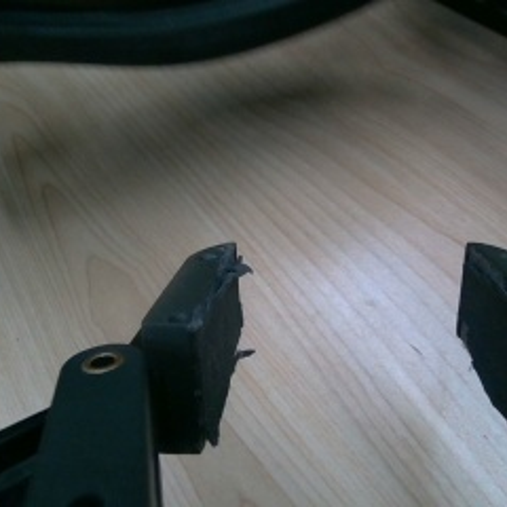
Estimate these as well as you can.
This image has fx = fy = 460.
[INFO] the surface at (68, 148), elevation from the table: 0.000 m
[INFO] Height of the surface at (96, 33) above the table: 0.077 m
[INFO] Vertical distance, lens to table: 0.171 m
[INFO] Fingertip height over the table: 0.070 m
